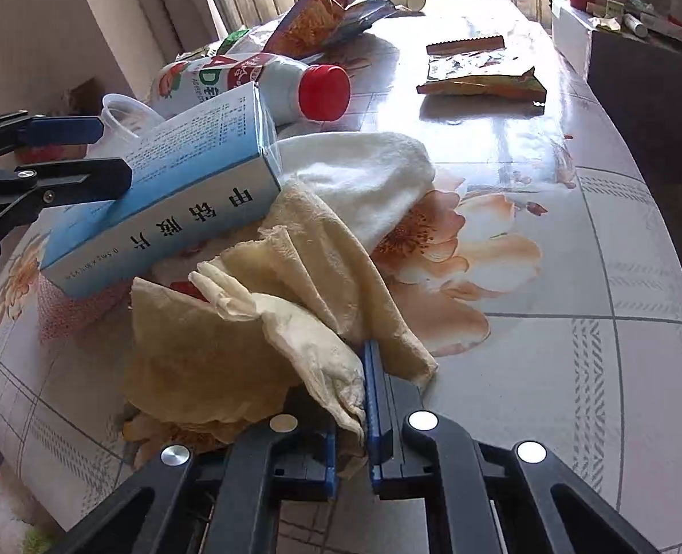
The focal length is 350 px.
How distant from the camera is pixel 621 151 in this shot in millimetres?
163

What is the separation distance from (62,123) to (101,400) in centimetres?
16.8

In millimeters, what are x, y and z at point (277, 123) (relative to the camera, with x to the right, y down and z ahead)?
(-47, -112, 238)

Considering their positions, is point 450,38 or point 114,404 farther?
point 450,38

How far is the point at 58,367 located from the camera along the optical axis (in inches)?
6.50

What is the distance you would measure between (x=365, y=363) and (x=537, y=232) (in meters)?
0.103

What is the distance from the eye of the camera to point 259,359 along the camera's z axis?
98 mm

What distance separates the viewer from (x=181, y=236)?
0.132m

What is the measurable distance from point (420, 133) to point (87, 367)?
0.809 ft

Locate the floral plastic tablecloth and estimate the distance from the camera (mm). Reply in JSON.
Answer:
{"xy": [582, 292], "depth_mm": 121}

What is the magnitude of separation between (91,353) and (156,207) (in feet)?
0.367

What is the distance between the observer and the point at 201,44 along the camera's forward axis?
3.372ft

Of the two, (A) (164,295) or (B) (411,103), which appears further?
(B) (411,103)

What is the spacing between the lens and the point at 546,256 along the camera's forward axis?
135mm

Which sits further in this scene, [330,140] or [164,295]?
[330,140]

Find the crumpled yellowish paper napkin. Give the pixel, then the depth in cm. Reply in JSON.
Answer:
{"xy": [261, 315], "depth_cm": 9.1}

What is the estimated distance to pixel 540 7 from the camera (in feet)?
4.304

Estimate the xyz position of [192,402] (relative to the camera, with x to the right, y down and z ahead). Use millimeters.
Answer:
(-50, 42, 106)

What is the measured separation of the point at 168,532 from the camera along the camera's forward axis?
47 millimetres
